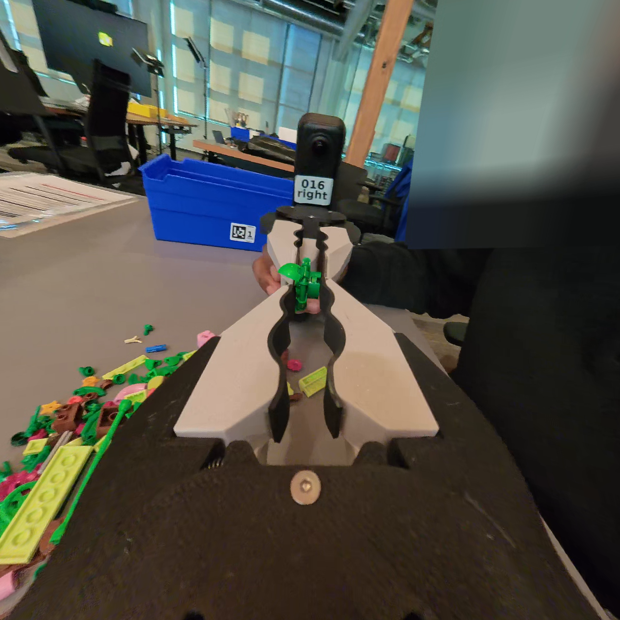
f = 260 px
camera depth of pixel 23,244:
0.321 m.
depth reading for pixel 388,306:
0.424 m.
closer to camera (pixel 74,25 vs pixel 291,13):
Pixel 74,25.
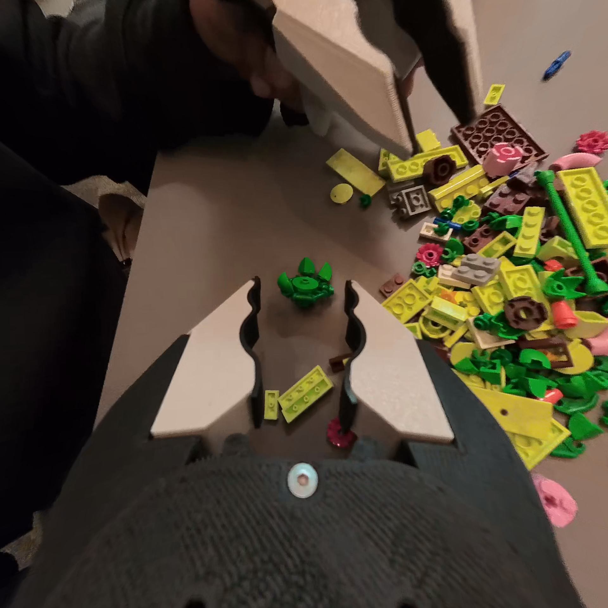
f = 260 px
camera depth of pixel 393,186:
0.166 m.
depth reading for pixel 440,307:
0.127 m.
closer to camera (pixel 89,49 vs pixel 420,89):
Pixel 420,89.
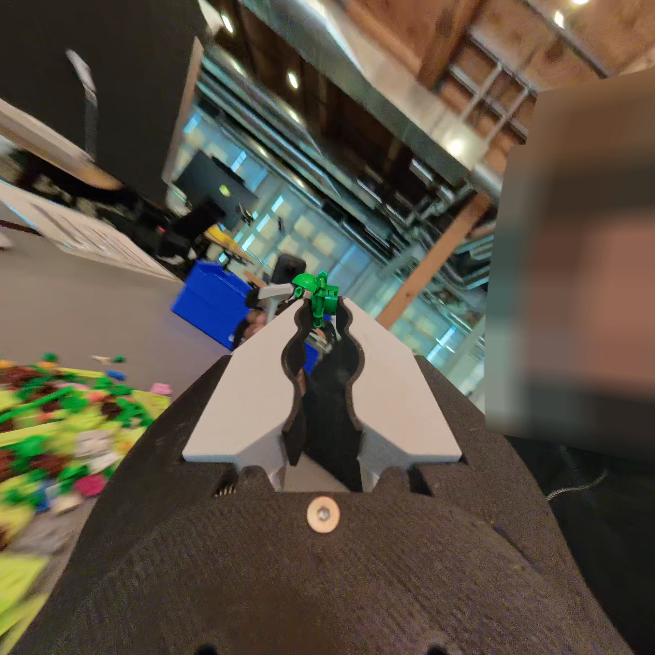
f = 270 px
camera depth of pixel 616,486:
0.278 m.
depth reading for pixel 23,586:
0.111 m.
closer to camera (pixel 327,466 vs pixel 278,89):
Pixel 327,466.
